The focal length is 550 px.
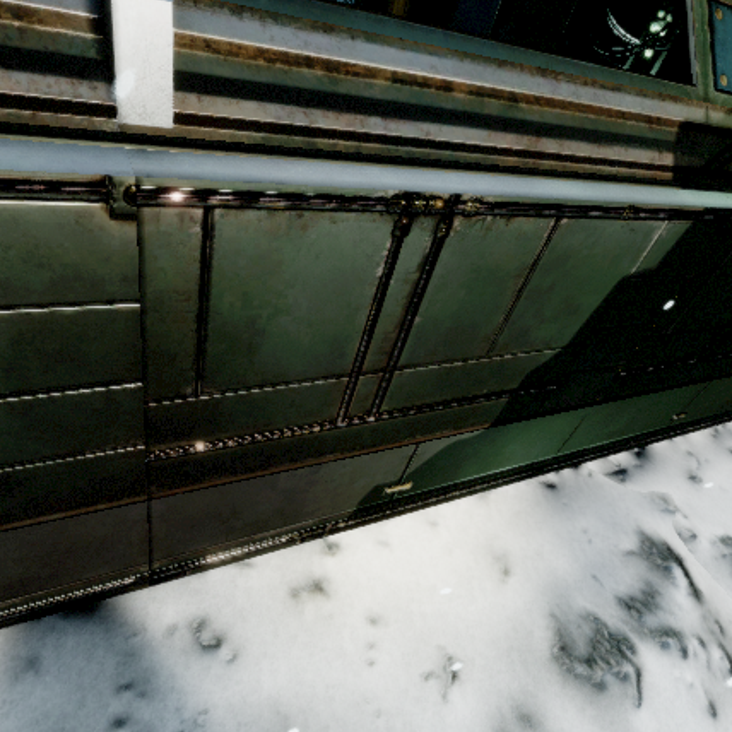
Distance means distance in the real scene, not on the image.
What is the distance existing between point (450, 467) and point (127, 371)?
2.74 meters

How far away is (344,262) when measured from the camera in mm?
2437

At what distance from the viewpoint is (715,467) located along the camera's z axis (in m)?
6.18

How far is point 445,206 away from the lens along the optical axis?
2453 mm

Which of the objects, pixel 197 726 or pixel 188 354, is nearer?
pixel 188 354

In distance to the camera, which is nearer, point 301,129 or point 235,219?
point 235,219

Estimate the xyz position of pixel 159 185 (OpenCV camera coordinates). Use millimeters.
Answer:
(-684, -598, 1882)

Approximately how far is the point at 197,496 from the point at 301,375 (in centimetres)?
103

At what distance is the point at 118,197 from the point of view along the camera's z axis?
6.09 feet

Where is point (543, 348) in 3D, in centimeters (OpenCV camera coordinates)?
(120, -11, 366)

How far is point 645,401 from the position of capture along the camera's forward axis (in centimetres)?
513

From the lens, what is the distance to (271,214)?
213 centimetres

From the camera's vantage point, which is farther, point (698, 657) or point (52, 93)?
point (698, 657)

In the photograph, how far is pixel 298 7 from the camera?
2315mm

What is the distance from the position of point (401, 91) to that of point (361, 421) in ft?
5.89

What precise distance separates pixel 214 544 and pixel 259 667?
2.76 feet

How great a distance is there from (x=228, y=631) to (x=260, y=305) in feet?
7.93

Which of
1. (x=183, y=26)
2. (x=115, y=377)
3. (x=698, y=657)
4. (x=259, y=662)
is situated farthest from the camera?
(x=698, y=657)

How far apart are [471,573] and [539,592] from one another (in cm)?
61

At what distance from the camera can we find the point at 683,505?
564 cm

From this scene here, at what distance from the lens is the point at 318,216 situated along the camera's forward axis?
2.22 m

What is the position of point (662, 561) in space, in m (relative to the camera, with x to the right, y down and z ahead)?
(2.73, 1.80, 4.87)

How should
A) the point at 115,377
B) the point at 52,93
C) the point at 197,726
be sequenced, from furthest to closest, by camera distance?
the point at 197,726 > the point at 115,377 > the point at 52,93
